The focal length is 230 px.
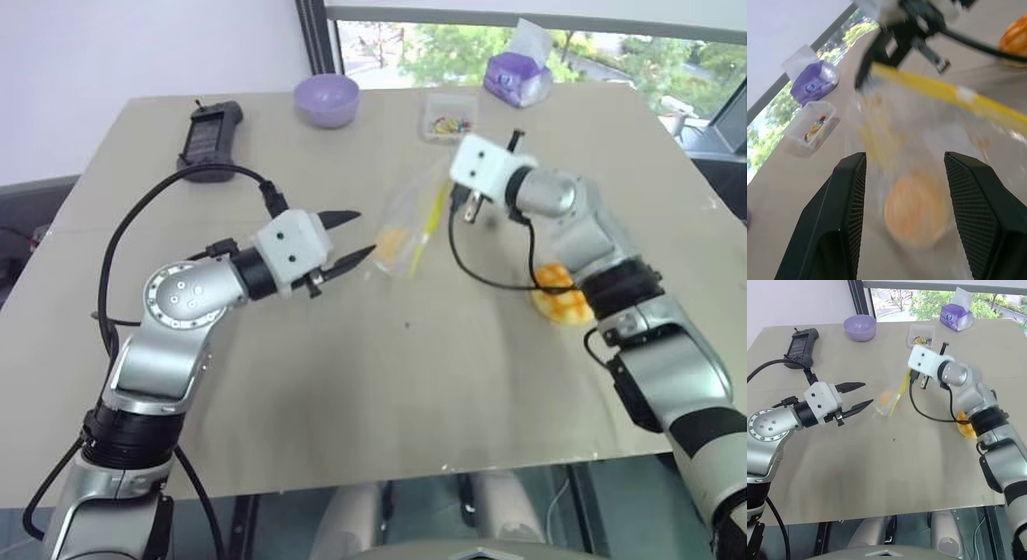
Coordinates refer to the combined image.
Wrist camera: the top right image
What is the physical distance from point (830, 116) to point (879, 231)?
0.286 meters

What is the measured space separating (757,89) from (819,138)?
1.343 ft

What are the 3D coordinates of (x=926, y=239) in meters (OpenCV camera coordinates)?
(0.037, 0.093, 0.213)

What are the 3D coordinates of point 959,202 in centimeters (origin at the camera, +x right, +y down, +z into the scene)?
(2.7, 2.3, 8.6)

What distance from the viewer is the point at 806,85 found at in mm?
599

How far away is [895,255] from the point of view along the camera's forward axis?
0.219m

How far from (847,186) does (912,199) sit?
193 mm

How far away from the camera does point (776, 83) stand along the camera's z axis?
0.755 meters

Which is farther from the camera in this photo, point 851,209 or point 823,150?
point 823,150

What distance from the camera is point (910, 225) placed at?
231mm

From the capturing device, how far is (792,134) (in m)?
0.498

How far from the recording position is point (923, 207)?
0.777 ft

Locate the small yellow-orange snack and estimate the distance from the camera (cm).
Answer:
(918, 210), 23.8 cm

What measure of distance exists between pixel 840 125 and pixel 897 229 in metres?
0.280

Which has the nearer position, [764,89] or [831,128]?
[831,128]

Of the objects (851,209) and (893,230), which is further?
(893,230)

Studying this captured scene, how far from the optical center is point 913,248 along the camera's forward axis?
8.48 inches

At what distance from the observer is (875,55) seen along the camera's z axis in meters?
0.232
